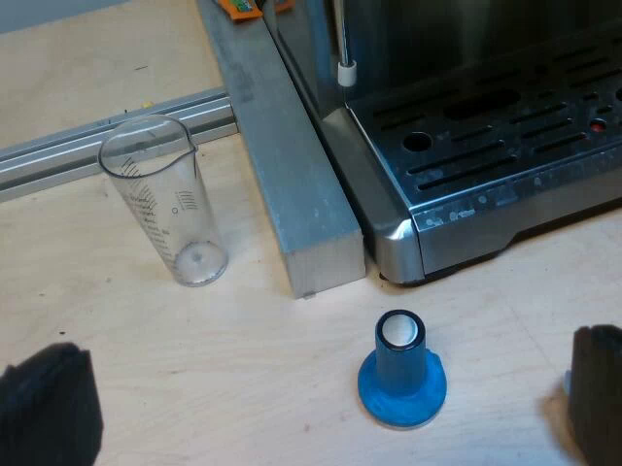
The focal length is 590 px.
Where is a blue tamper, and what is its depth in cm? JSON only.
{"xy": [402, 382], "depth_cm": 31.0}
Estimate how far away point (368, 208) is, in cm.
37.0
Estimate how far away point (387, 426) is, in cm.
33.2
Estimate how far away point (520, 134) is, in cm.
38.8
